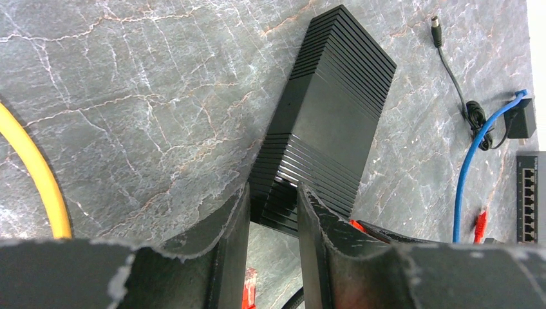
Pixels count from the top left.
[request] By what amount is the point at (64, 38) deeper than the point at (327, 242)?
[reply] It's 40 mm farther away.
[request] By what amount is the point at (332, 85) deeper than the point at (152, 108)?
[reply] It's 34 mm farther away.
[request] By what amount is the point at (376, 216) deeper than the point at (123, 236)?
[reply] It's 107 mm farther away.
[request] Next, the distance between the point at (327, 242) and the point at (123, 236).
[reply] Approximately 101 mm.
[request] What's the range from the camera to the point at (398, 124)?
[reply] Roughly 252 mm.
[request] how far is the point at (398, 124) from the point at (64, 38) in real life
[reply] Estimated: 242 mm.
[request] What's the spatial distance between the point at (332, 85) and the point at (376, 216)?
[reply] The distance is about 126 mm.
